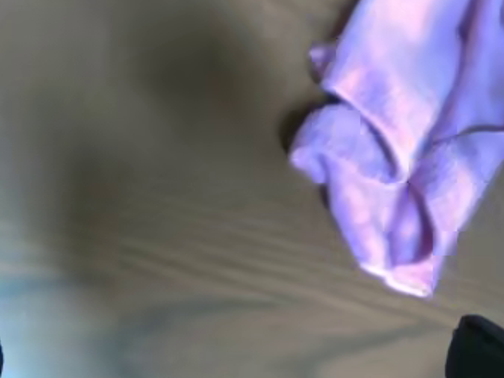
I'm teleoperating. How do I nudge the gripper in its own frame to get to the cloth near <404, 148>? 10.8 cm to the right / 4.4 cm down / 18.8 cm forward
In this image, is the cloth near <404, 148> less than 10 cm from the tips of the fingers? No
